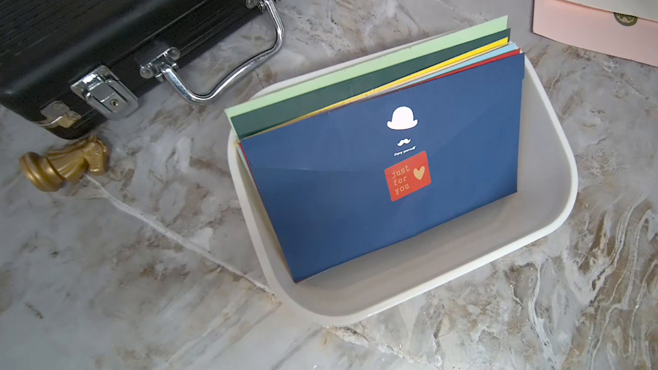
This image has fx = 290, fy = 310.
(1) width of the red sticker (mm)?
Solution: 26 millimeters
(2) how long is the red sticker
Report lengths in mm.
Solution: 36 millimeters
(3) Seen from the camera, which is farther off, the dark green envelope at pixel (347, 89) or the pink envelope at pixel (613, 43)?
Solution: The pink envelope
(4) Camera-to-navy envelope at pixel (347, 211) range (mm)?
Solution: 218 millimeters
